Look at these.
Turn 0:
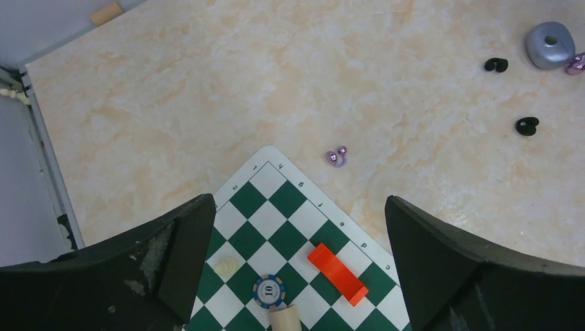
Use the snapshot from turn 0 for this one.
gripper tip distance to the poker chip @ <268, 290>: 25.5 centimetres
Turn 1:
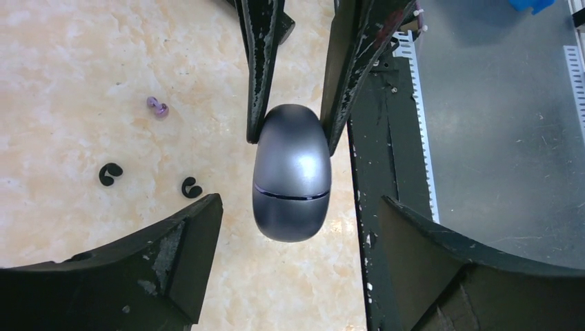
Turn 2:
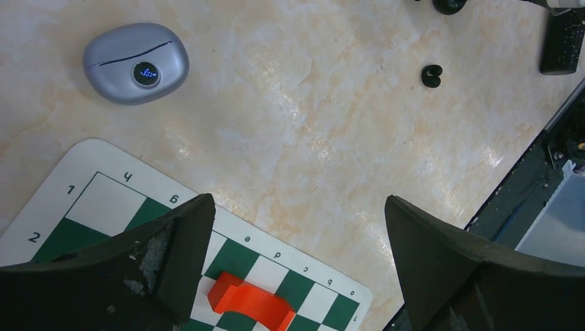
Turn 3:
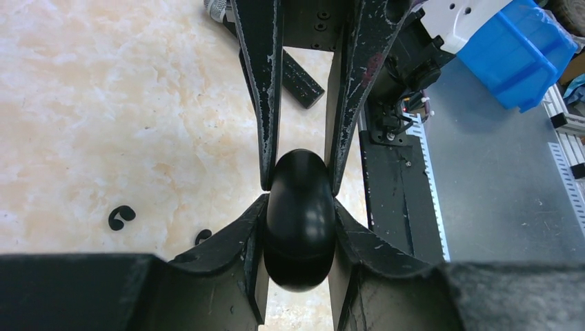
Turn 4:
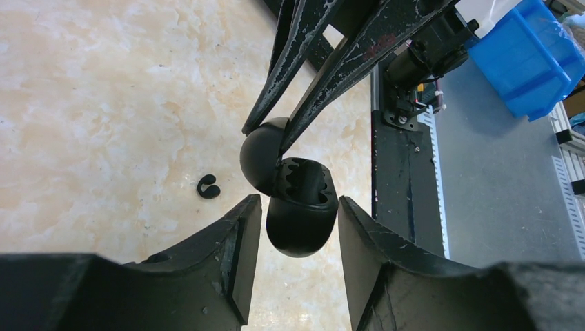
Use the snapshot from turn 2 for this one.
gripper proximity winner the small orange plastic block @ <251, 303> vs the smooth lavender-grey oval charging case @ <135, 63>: The smooth lavender-grey oval charging case
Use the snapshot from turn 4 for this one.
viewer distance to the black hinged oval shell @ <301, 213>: 9.4 centimetres
